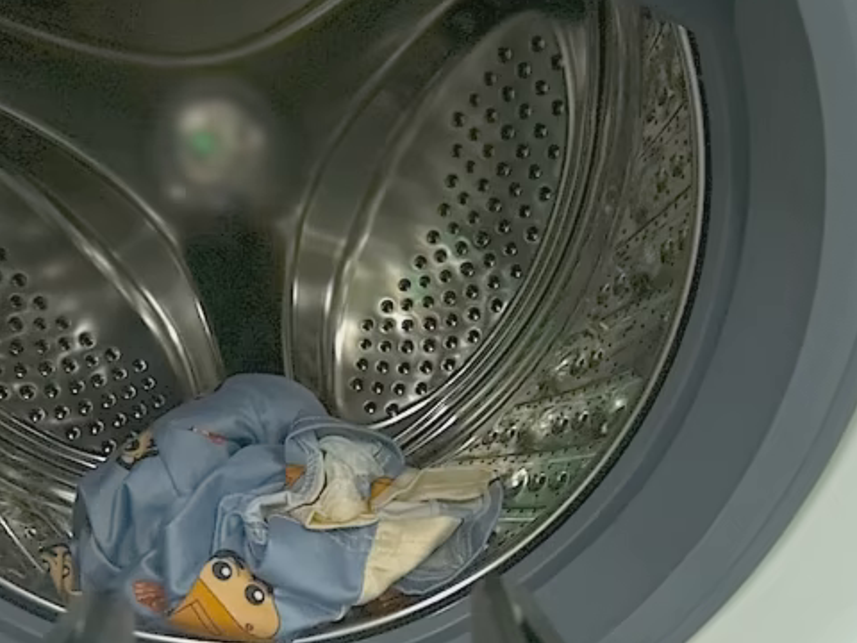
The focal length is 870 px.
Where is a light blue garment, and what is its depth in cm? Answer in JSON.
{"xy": [197, 504], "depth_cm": 35.6}
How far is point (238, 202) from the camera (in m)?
0.501
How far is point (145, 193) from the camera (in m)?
0.488
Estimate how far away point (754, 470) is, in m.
0.249
